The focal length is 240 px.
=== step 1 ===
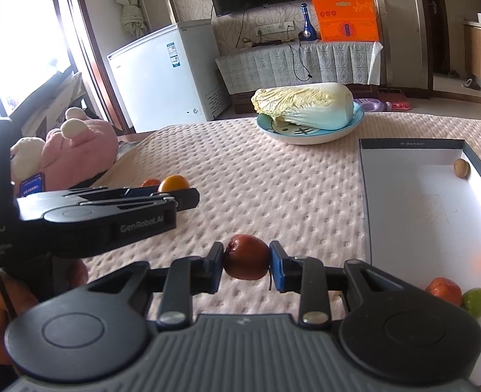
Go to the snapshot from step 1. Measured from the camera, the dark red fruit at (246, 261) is 4.7 inches away.
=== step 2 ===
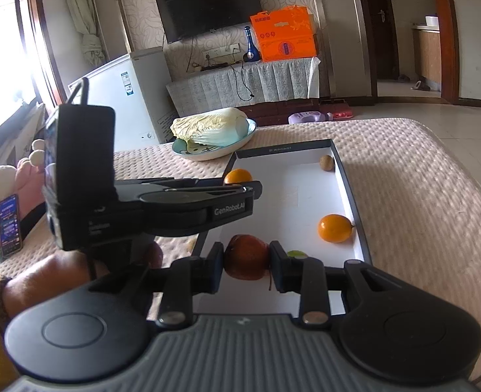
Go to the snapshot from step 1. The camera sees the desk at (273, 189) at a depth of 13.0 inches.
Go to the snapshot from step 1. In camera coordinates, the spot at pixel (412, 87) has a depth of 60.6 inches.
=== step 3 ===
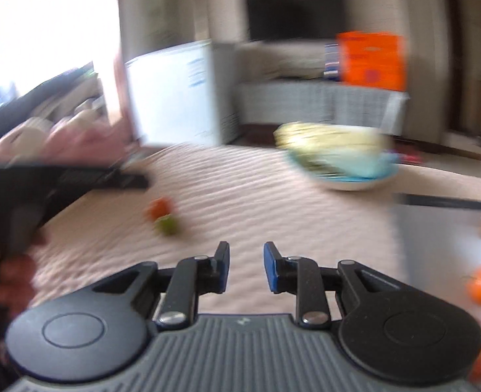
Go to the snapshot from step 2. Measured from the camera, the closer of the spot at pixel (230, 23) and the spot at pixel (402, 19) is the spot at pixel (230, 23).
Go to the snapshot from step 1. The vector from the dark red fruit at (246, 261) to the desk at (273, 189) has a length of 8.6 inches.
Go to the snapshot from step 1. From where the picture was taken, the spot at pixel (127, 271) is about 3.1 inches away.
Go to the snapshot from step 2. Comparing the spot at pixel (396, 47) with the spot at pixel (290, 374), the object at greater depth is the spot at pixel (396, 47).
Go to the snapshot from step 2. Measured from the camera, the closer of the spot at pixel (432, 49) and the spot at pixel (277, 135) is the spot at pixel (277, 135).
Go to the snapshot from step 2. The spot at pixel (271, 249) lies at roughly 4.7 inches from the camera.
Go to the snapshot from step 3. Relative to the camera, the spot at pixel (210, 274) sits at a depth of 3.6 inches.
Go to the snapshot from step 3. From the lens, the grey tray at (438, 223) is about 9.7 inches away.
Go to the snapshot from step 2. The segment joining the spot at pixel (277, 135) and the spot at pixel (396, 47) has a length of 128.6 inches.
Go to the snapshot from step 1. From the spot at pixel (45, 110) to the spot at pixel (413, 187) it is 55.8 inches.
